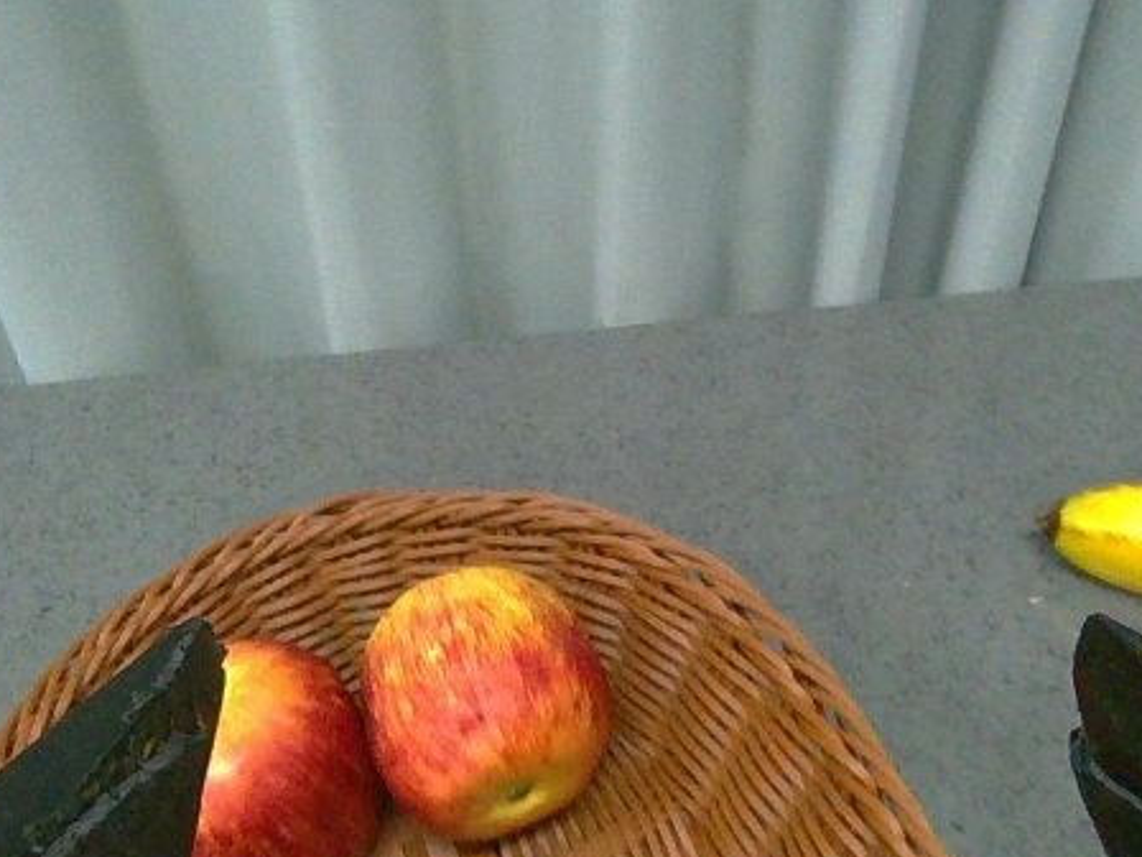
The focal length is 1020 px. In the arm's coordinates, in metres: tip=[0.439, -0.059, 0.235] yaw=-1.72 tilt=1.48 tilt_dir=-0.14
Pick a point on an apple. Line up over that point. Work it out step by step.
Apple: at (483, 674)
Where the gripper would land: below the picture
Error right in the picture: about -0.027 m
Error up in the picture: about 0.107 m
Picture right, in the arm's axes = (cos(yaw), sin(yaw)) = (cos(-1.72), sin(-1.72)) = (-0.149, -0.989)
Picture up, in the arm's axes = (-sin(yaw), cos(yaw)) = (0.989, -0.149)
Move = error right * picture right + error up * picture up = -0.027 * (-0.149, -0.989) + 0.107 * (0.989, -0.149) = (0.110, 0.011) m
Goal = tip + move = (0.439, -0.059) + (0.110, 0.011) = (0.549, -0.048) m
Distance to move = sqrt(0.110^2 + 0.011^2) = 0.111 m
Lined up before moving (within 0.02 m)? 0.111 >= 0.02, so no
